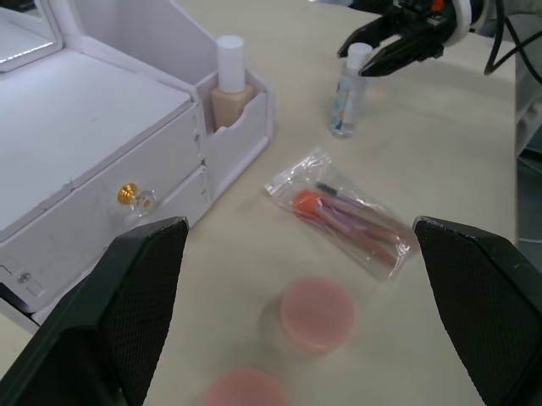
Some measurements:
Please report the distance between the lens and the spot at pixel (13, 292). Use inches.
6.4 in.

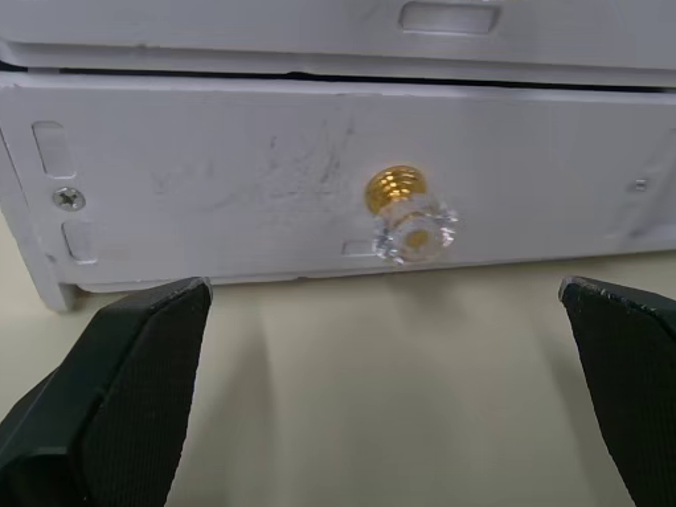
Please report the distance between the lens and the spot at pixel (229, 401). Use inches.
4.9 in.

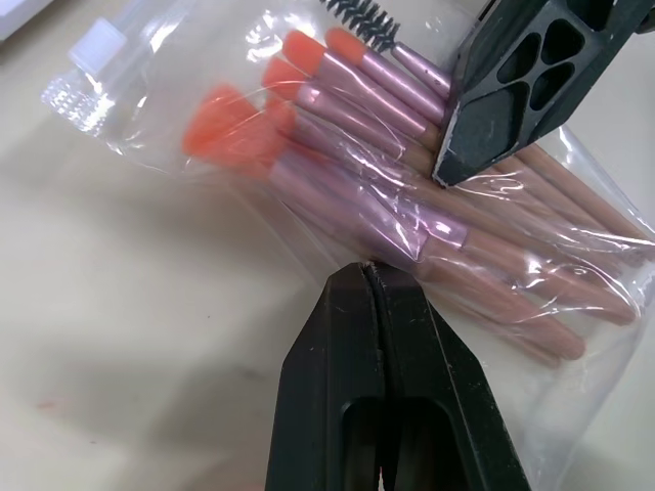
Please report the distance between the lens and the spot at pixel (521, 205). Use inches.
4.2 in.

